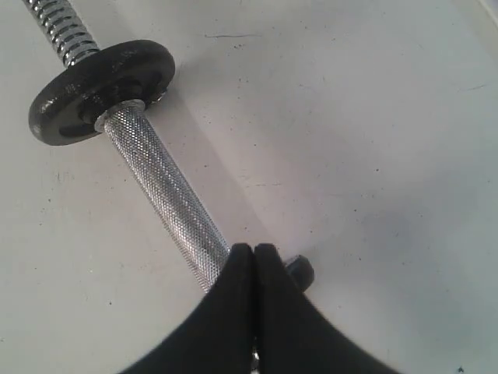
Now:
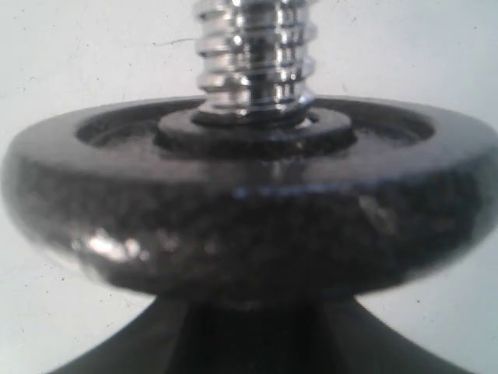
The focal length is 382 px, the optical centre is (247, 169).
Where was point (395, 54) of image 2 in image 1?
[358, 58]
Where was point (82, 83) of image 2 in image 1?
hidden
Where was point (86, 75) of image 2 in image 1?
hidden
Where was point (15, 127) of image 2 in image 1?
hidden
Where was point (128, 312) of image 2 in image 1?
hidden
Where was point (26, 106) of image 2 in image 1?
hidden
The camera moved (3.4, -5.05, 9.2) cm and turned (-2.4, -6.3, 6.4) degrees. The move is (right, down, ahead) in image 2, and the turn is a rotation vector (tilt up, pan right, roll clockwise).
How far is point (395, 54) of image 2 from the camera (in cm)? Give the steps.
Match in image 1: (358, 58)
Lens distortion: small
Without the rotation = (358, 58) rotated by (2.4, 6.3, -6.4) degrees = (392, 21)
Disparity in y = 21 - 54 = -33 px
Pixels from centre = 21 - 169 = -148 px
Depth = (focal length * move down - pixels from centre * move ahead) / disparity = (382 * (-5.05) - (-148) * 9.2) / (-33) = (-1929.1 - (-1361.6)) / (-33) = -567.5 / (-33) = 17.2 cm
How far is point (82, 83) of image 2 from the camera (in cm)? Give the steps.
Match in image 1: hidden, so can't triangulate
Depth by eye: about 19.4 cm
